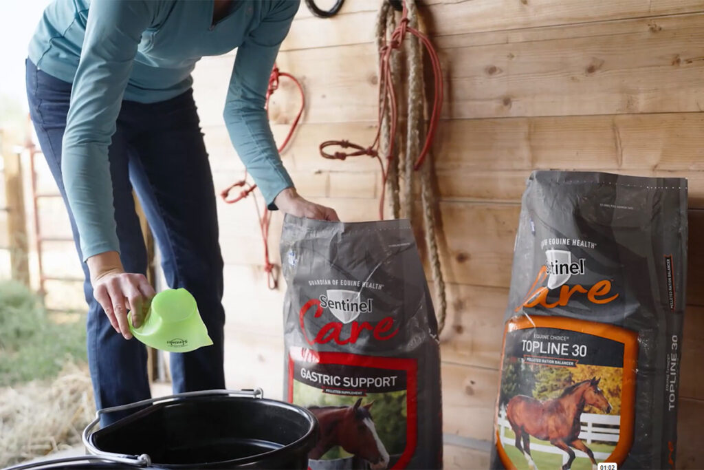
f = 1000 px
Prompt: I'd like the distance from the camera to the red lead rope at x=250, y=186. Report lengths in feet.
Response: 10.7

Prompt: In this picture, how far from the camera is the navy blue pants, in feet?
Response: 8.9

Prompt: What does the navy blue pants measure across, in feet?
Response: 1.2

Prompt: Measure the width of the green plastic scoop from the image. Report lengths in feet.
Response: 0.4

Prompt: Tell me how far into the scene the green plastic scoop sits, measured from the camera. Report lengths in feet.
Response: 6.9

